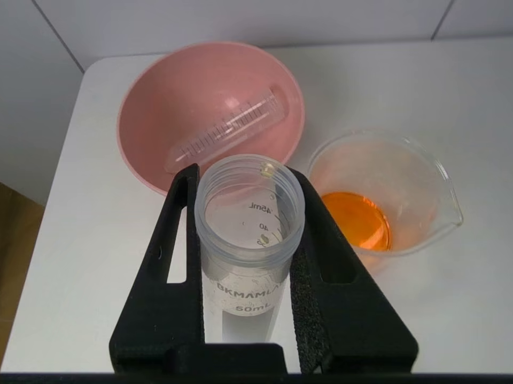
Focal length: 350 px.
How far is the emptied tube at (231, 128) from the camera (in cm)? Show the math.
True size ~ 12.0 cm
Opposite edges: (164, 167), (280, 101)
Size in pixels = sqrt((280 - 164)**2 + (167 - 101)**2) = 133 px
Depth = focal length * true size / size in pixels = 350 * 12.0 / 133 = 31.6 cm
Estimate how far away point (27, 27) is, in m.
0.37
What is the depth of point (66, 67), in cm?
43.3
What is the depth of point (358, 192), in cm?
30.4
